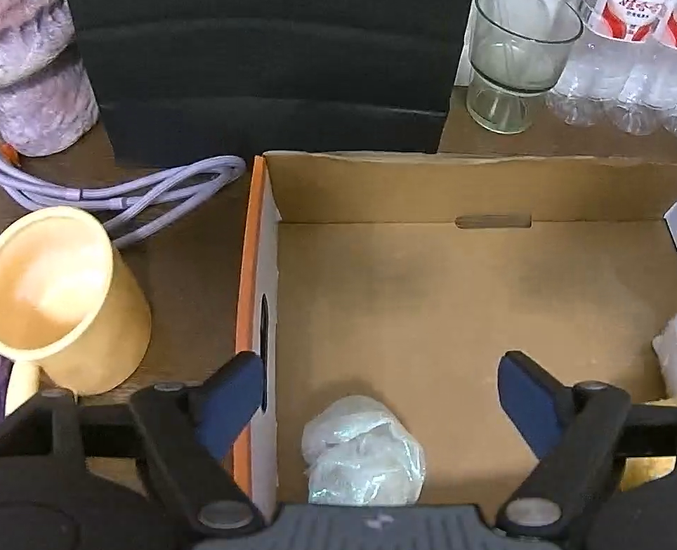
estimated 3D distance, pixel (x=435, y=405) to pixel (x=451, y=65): 21 centimetres.
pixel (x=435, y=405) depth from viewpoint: 31 centimetres.
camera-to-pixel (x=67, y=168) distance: 40 centimetres.
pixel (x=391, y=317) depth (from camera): 34 centimetres.
